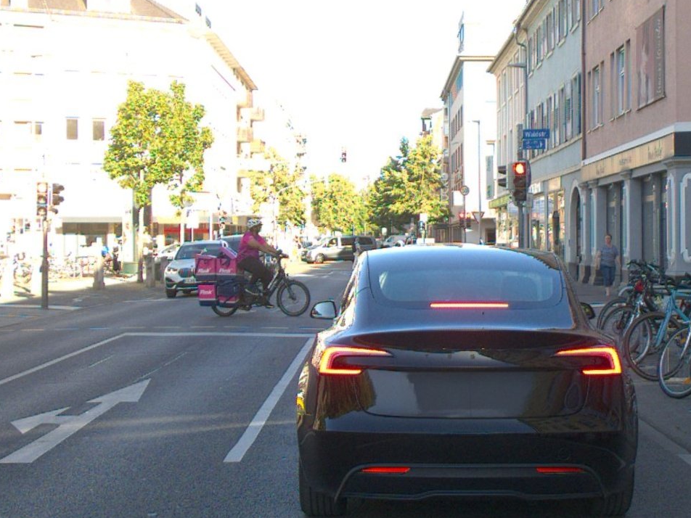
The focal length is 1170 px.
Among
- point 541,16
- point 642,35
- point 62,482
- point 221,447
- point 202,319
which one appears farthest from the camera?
point 541,16

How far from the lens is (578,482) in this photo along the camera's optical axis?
5.67 metres

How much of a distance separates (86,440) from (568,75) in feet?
119

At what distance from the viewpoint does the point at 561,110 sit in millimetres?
44593

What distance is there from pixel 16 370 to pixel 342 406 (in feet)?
31.8

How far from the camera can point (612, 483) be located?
5777mm

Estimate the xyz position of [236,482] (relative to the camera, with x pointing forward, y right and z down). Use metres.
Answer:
(7.48, -0.68, 1.34)

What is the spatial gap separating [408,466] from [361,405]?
14.4 inches

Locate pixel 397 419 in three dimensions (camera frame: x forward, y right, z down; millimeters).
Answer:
(5832, 261, 762)

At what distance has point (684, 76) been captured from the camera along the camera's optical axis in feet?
88.1

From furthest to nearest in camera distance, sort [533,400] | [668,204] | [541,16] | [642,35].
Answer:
[541,16] > [642,35] > [668,204] > [533,400]

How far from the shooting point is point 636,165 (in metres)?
31.1

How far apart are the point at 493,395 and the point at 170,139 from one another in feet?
132

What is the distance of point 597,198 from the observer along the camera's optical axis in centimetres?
3690

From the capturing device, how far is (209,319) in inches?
900

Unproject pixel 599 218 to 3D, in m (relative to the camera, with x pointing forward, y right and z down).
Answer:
(36.94, 8.08, -1.24)

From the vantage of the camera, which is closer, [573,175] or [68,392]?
[68,392]

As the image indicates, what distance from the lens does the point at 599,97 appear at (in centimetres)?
3752

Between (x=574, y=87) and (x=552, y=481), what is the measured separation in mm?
37387

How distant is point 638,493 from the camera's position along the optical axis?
6.19 m

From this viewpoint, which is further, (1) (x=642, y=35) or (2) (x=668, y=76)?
(1) (x=642, y=35)

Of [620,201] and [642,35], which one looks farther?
[620,201]

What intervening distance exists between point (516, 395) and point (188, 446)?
12.2 ft
